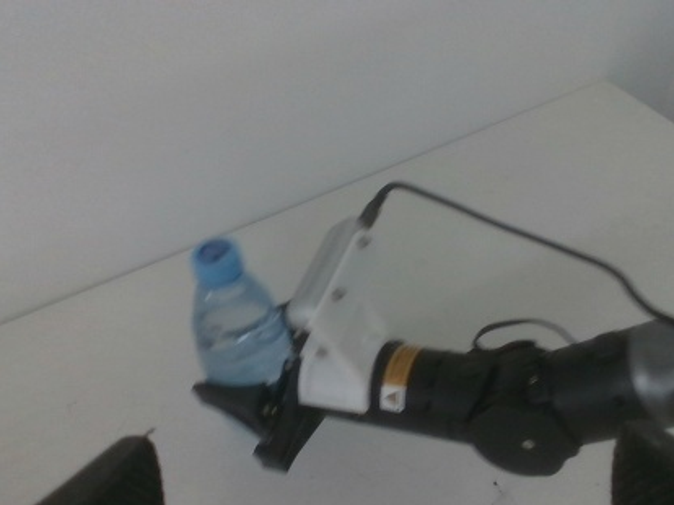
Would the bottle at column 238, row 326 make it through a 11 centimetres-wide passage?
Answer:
yes
